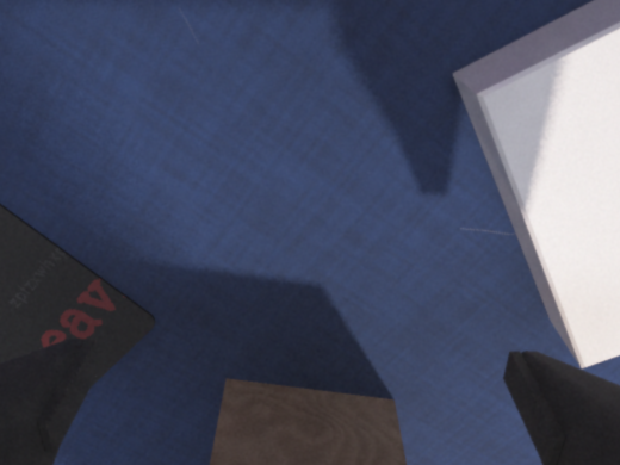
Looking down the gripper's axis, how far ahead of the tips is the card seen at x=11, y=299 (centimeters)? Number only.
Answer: 3.0
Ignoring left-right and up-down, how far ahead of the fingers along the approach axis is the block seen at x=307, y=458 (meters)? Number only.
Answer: 0.006
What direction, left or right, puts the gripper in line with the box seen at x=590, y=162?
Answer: right
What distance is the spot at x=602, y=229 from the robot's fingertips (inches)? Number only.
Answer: 2.6
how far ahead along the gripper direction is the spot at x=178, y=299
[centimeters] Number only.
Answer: 3.1
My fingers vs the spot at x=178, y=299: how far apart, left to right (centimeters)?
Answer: 3.3 left
